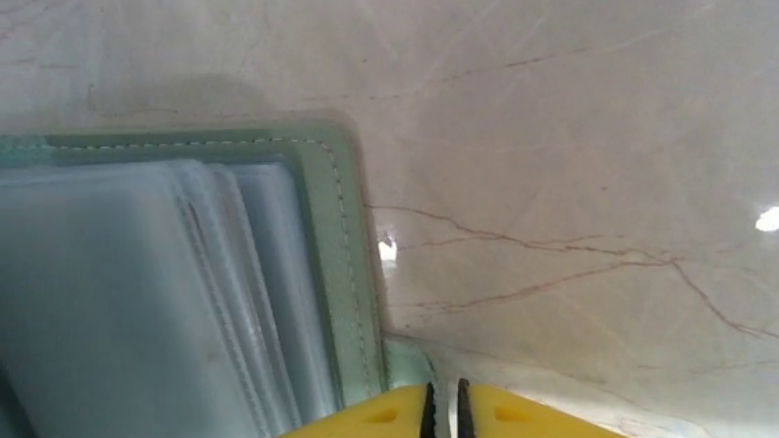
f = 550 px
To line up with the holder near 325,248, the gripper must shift left.
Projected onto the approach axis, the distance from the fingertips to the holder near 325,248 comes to 1.5 centimeters.
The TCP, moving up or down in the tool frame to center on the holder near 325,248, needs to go 2.4 centimeters up.
